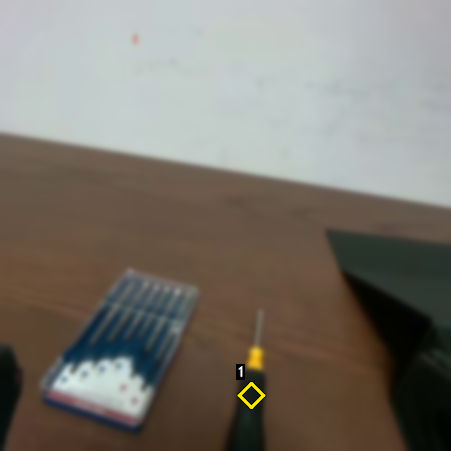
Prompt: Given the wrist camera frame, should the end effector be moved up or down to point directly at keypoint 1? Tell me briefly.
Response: In the camera picture, the jaws need to travel toward keypoint 1 by going down.

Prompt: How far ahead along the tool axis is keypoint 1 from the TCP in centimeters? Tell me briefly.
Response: Only counting the approach direction, keypoint 1 is forward of the fingertip plane by 12.4 cm.

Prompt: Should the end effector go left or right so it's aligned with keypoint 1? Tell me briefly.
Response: Aligning the TCP with keypoint 1 requires a shift to the right.

